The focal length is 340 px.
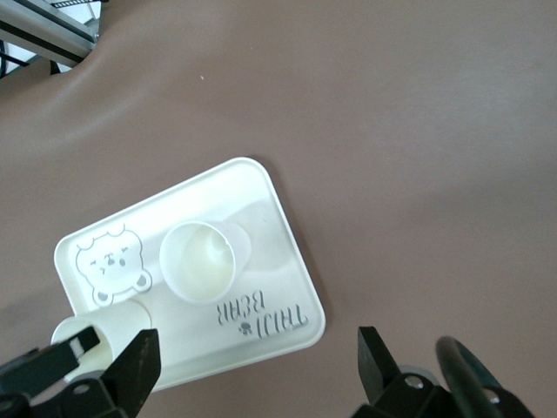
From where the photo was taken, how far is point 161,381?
423mm

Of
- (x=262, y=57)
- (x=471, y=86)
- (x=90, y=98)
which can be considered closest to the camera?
(x=471, y=86)

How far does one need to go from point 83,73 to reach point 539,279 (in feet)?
1.823

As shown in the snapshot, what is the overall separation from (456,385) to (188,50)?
1.309ft

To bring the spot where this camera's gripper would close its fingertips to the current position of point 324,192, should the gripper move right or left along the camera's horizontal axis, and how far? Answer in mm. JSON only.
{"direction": "right", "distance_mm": 57}

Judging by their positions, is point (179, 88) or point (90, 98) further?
point (90, 98)

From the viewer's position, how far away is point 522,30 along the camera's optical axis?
1.010ft

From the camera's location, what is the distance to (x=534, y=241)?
320mm

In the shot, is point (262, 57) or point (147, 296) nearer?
point (262, 57)

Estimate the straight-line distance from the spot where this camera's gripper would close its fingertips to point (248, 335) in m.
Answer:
0.247

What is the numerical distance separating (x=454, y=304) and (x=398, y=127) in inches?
7.42

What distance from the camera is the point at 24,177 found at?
0.449 meters

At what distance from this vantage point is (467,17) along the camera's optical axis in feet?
1.040

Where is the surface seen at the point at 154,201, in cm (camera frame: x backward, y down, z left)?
(-40.4, -1.1, 15.2)

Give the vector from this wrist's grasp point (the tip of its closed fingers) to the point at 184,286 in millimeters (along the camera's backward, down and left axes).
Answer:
(-163, 15, 83)

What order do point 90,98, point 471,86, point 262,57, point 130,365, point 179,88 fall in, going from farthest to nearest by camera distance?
point 90,98
point 179,88
point 262,57
point 471,86
point 130,365

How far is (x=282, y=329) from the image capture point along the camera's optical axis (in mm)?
382

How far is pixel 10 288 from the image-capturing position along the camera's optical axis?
1.552 ft

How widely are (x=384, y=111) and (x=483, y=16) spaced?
0.121 m

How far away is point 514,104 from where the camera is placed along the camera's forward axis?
31.4 cm

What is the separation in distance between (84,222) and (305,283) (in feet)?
0.972

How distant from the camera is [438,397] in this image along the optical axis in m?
0.099

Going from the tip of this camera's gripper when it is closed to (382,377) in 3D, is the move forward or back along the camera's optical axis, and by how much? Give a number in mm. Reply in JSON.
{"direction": "back", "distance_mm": 51}

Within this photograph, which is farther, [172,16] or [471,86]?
[172,16]

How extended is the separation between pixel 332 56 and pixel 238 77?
0.341 feet

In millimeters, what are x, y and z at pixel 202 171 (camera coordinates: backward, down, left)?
(-391, -45, 91)

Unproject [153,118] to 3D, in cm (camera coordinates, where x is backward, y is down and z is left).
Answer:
(-39.9, -10.9, 15.1)
